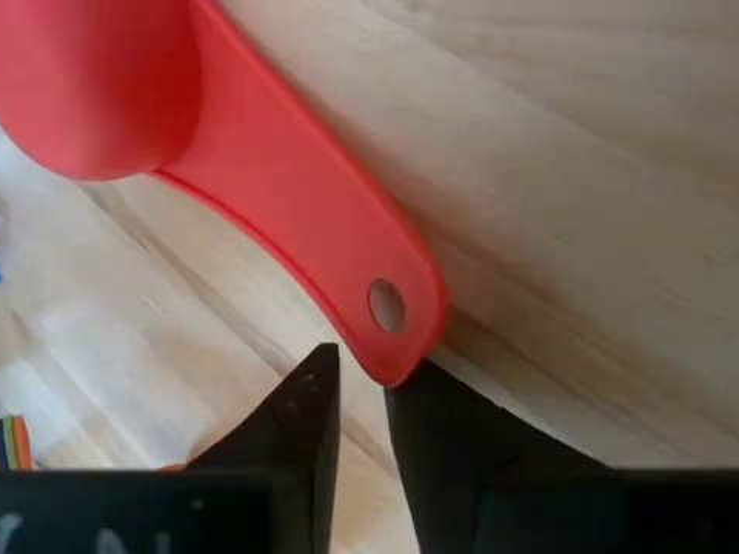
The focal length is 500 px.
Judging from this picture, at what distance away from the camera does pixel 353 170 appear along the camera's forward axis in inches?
3.14

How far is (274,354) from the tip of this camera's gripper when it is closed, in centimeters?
2.2

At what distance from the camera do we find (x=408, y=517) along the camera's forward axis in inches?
4.28

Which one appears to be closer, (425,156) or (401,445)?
(425,156)

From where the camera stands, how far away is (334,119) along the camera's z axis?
7.9 centimetres

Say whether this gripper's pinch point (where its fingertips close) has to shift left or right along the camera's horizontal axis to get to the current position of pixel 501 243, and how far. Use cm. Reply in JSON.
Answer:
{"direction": "right", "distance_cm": 1.8}

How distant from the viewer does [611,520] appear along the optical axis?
0.04 meters

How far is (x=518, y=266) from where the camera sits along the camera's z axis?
0.235 ft

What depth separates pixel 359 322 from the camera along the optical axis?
0.09 metres

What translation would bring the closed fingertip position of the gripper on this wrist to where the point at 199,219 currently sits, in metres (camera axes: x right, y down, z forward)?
(-0.039, -0.033, 0.000)

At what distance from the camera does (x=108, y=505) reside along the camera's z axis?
0.03 m

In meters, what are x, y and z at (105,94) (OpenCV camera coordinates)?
(-0.049, -0.034, 0.088)

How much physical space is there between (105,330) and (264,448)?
0.13 m

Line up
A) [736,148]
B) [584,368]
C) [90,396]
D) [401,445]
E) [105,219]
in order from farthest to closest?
[90,396], [105,219], [401,445], [584,368], [736,148]

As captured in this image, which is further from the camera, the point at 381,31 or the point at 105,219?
the point at 105,219

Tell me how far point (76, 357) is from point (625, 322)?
7.87 inches

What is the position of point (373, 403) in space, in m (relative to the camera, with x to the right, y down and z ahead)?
(0.000, 0.026, 0.101)

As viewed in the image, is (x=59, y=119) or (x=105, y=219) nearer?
(x=59, y=119)

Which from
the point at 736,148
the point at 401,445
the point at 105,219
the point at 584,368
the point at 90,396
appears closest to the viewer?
the point at 736,148

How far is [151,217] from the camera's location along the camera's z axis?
0.12m

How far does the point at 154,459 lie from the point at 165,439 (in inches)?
0.95

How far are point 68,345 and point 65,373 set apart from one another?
2.7 centimetres

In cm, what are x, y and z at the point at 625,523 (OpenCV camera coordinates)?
(1.9, 1.8, 3.8)

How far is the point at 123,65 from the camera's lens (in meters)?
0.09

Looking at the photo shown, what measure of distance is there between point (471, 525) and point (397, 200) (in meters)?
0.05

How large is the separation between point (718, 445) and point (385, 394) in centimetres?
5.3

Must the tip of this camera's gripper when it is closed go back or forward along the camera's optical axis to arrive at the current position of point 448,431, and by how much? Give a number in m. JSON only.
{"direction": "back", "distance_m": 0.036}
